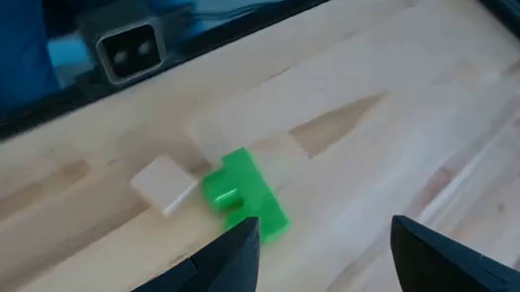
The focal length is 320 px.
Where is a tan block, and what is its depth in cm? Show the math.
Position in the image: (165, 184)
Opposite edges: (146, 166), (183, 201)
Apparent span = √((183 - 146)² + (201 - 166)²) = 51 px
Actual span ≈ 3.3 cm
Depth = focal length × actual span / apparent span = 320 × 3.3 / 51 = 20.7 cm
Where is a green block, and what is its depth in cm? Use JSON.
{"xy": [245, 197], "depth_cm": 21.6}
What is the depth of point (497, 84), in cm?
37.4
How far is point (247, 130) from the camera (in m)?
0.267
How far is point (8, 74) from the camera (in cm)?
22.7
